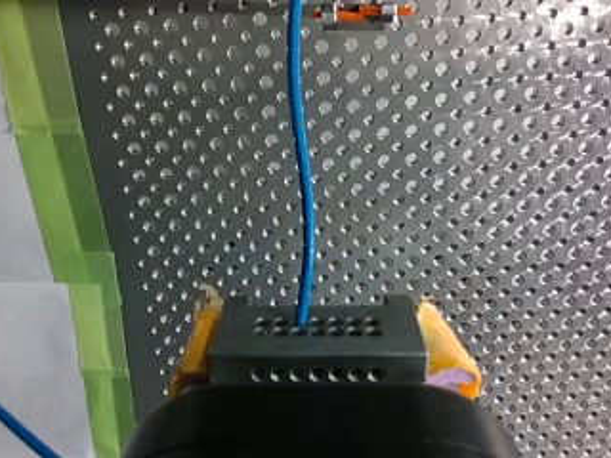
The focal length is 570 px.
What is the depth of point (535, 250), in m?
0.437
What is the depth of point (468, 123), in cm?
40.3
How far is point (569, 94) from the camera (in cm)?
39.4
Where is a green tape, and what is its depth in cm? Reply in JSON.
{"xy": [25, 21], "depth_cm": 38.7}
